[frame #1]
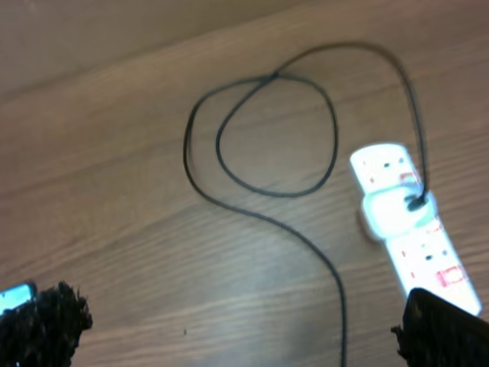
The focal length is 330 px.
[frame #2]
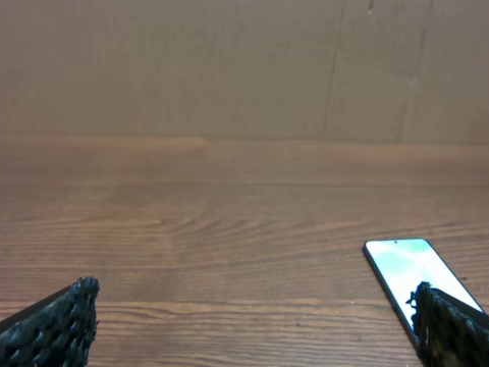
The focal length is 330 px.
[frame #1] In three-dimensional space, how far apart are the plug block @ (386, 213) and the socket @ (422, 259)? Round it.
About 0.07 m.
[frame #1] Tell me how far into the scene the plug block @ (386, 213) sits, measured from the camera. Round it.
0.34 m, roughly.
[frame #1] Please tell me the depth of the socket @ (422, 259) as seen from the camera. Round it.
The depth is 0.35 m.
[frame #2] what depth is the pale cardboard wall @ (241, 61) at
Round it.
0.56 m or so.
